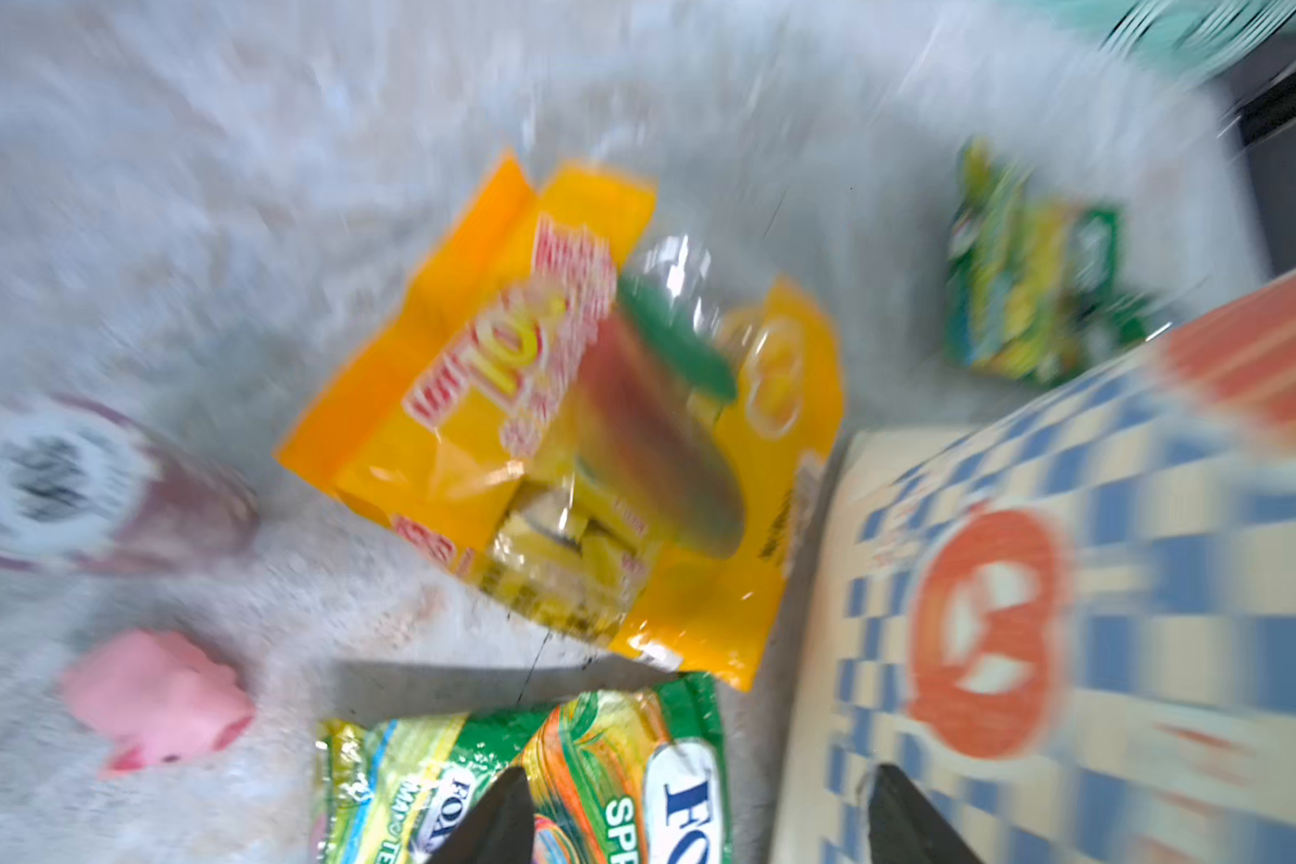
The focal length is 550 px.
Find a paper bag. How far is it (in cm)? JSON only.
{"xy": [1196, 566], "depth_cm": 8.1}
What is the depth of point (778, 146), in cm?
31.9
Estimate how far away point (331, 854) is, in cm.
16.6
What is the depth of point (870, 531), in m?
0.18
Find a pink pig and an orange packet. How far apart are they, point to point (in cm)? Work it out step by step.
Pink pig: at (157, 700), depth ≈ 15.8 cm
Orange packet: at (575, 447), depth ≈ 16.8 cm
Offset across the image ≈ 13.7 cm
Depth offset = 16.8 − 15.8 = 1.0 cm
Distance = √(offset across the image² + depth offset²) = √(13.7² + 1.0²) = 13.7 cm
